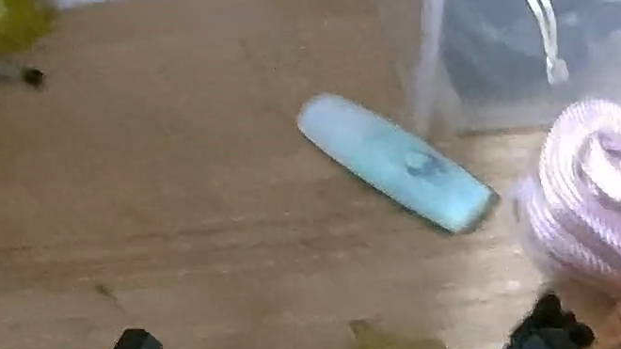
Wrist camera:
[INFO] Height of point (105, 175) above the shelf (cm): 0
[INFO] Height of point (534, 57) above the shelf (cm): 4
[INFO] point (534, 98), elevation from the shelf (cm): 2
